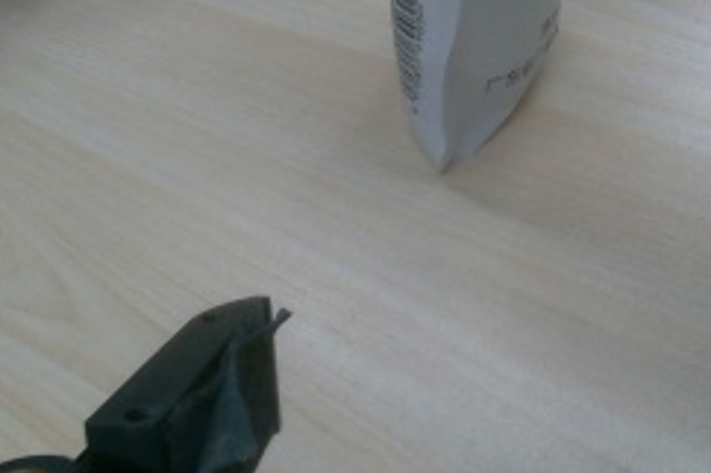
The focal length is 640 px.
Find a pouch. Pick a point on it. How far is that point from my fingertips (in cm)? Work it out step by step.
Where the fingertips would meet: pixel (490, 328), depth: about 11.2 cm
Pouch: pixel (480, 27), depth: about 15.7 cm
Forward = object depth - fingertip depth = 15.7 - 11.2 = 4.5 cm
Right of the fingertips: about 0.1 cm
Down from the fingertips: about -7.1 cm
Total distance = sqrt(forward^2 + right^2 + down^2) = sqrt(4.5^2 + 0.1^2 + (-7.1)^2) = 8.4 cm
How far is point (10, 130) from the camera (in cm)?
23.8
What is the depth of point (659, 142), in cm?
18.4
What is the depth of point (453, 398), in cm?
15.0
